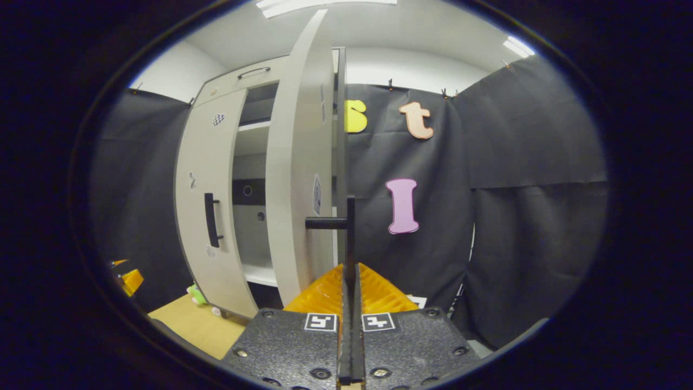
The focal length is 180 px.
Of the surface at <420, 124> and the surface at <252, 195>, the lower depth value goes to the surface at <252, 195>.
The straight-line distance between the surface at <469, 116> and the surface at <219, 279> is 145.0 cm.
Taking the surface at <219, 279> as the reference, the surface at <409, 166> is farther away by 50.6 cm.
The camera is separated from the surface at <469, 116> by 74.4 cm.
The surface at <444, 267> sits 85.2 cm from the camera.
The surface at <254, 117> appears at a camera distance of 54.6 cm.
The distance of the surface at <252, 195> from the surface at <409, 166> is about 77.7 cm.
